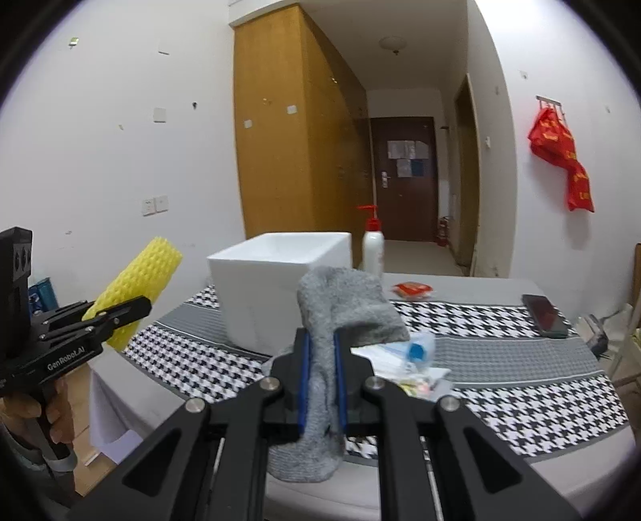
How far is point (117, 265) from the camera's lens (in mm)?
885

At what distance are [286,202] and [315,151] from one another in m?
0.416

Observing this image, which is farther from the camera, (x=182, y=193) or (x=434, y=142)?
(x=434, y=142)

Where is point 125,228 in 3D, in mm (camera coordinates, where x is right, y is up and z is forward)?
(-965, 219, 912)

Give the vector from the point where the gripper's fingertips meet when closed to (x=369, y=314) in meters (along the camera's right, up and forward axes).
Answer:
(0.025, 0.014, 0.003)

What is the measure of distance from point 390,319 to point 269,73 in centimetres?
190.3

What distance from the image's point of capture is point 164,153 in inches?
41.57

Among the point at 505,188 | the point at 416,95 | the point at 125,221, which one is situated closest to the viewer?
the point at 125,221

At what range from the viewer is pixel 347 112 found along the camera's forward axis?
87.02 inches

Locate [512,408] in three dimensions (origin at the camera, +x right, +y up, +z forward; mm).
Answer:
(242, -171, 203)

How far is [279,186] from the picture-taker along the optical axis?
1.607 m

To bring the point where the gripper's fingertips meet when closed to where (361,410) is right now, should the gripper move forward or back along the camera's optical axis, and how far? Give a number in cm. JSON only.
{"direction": "back", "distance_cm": 6.0}

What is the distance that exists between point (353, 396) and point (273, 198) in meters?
1.716

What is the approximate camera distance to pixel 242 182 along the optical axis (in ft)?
5.563

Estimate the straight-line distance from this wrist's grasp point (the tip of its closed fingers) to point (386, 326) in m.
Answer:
0.036

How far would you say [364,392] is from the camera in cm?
7.5

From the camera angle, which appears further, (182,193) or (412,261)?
(412,261)

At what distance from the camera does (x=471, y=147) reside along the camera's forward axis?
6.853 ft

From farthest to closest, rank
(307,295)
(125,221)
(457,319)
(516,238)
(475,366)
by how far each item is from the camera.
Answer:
(516,238) > (125,221) > (457,319) > (475,366) > (307,295)

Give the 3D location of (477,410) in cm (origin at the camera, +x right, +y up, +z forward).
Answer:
(19.2, -16.8, 22.1)

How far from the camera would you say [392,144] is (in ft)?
11.149

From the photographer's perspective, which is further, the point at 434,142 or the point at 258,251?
the point at 434,142

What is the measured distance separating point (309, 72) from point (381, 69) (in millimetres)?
1889

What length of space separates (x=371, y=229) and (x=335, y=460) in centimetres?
45.4

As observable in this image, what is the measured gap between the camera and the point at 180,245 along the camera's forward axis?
1.271m

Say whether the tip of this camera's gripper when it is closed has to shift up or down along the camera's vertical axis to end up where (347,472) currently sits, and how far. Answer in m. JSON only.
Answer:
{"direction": "down", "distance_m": 0.161}

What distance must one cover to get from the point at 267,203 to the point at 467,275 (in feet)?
7.229
